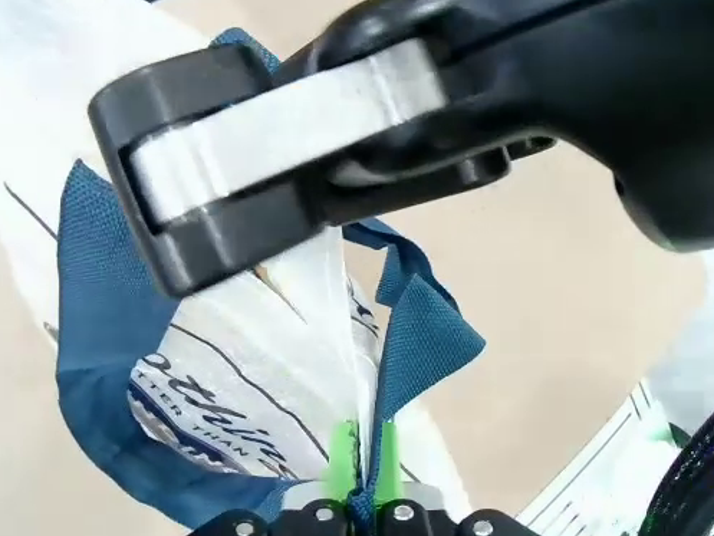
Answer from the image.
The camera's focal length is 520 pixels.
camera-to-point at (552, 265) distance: 21.2 in.
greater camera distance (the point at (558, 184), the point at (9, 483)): The point at (558, 184).
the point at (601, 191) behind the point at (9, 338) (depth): 10.2 in.
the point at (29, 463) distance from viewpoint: 12.6 in.
